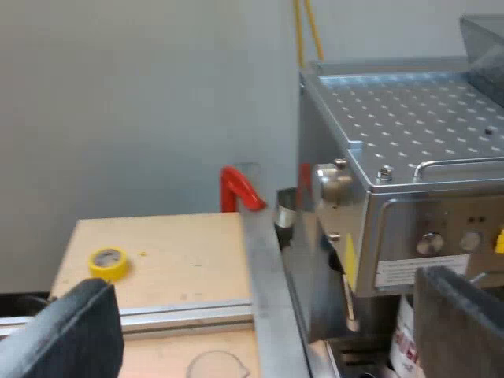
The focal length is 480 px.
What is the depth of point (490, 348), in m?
0.087
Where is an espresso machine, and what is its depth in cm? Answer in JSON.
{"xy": [399, 194], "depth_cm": 31.6}
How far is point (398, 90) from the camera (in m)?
0.457
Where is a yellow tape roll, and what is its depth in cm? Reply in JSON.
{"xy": [109, 264], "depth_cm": 70.5}
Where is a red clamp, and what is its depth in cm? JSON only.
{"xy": [235, 184], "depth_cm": 81.3}
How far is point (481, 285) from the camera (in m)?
0.371
